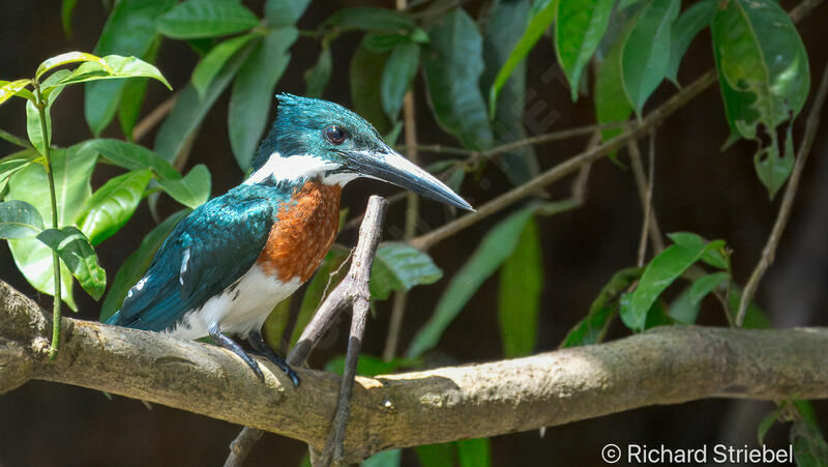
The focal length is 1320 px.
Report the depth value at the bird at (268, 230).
About 0.66m.
